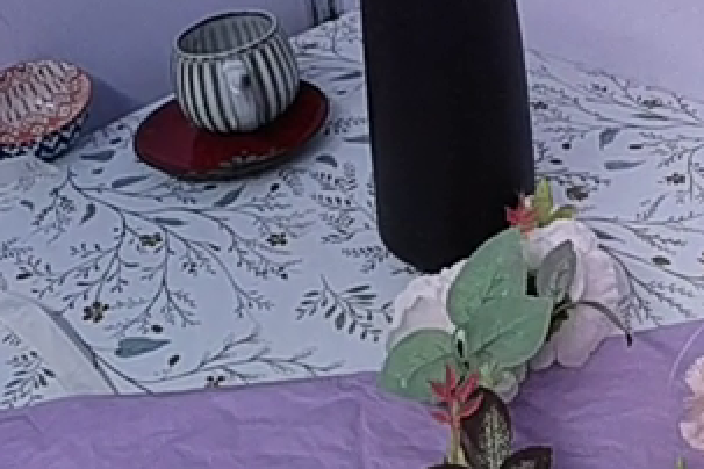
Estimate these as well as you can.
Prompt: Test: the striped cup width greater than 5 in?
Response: No

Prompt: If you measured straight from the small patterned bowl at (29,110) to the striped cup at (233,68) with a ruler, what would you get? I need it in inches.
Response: 8.4

